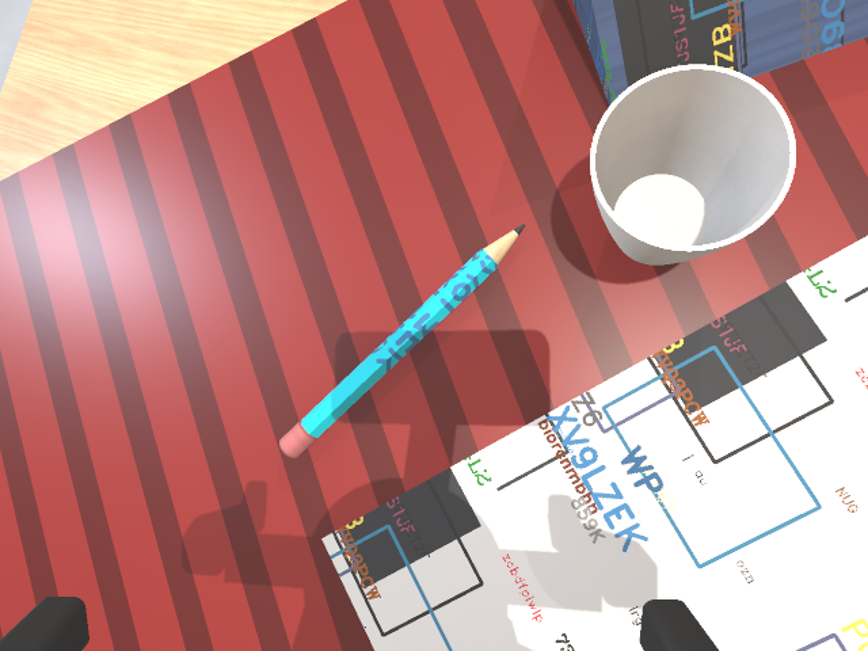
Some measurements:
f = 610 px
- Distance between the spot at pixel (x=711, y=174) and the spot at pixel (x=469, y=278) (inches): 3
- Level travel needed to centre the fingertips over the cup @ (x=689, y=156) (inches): 5
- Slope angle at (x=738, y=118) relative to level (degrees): 83
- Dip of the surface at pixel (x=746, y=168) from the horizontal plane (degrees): 82
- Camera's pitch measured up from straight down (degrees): 14
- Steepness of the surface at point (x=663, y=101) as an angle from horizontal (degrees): 83
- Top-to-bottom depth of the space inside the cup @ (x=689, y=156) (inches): 2
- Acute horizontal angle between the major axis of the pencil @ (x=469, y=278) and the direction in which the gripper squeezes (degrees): 43
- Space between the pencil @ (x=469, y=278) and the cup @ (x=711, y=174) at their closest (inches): 1
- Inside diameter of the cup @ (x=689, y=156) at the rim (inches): 2
